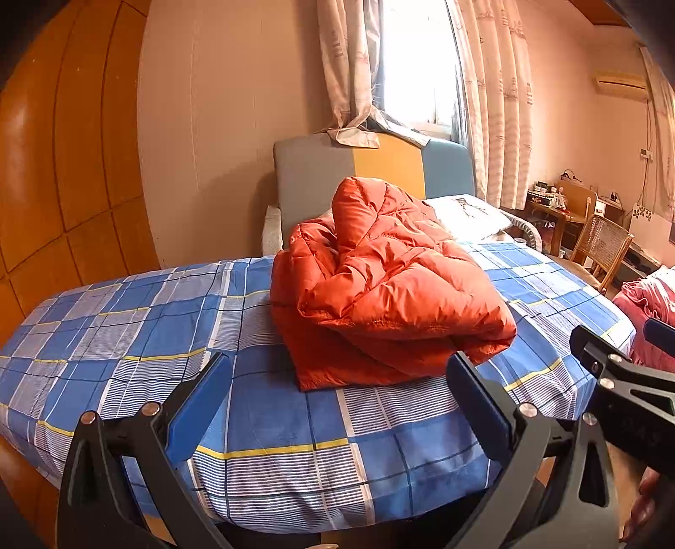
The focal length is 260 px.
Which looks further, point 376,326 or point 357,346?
point 357,346

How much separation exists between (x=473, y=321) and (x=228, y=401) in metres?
0.289

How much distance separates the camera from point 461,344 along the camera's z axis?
0.884 feet

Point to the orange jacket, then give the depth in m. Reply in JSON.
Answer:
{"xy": [388, 292], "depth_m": 0.250}

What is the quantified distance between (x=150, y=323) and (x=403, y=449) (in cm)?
45.6

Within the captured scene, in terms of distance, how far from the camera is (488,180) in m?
1.411

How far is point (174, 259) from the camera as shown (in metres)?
1.505

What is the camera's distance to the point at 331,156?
3.794 ft

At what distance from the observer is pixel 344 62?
38.43 inches

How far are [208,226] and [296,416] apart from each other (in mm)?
1503

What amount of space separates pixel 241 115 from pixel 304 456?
1.590m

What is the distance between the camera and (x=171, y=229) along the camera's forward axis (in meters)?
1.417

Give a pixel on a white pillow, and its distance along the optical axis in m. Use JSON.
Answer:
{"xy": [468, 216], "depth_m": 0.987}

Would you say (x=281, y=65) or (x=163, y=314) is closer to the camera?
(x=163, y=314)

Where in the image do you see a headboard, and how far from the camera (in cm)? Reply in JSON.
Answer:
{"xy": [321, 178], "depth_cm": 117.1}

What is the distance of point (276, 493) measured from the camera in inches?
7.08

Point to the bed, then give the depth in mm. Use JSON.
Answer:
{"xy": [127, 338], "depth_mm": 350}

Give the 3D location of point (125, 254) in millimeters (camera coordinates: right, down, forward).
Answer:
(-1180, -161, 1102)

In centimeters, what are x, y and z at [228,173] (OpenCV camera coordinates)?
(-63.3, -64.8, 135.0)

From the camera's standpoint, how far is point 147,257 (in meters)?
1.341

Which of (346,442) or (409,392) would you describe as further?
(409,392)
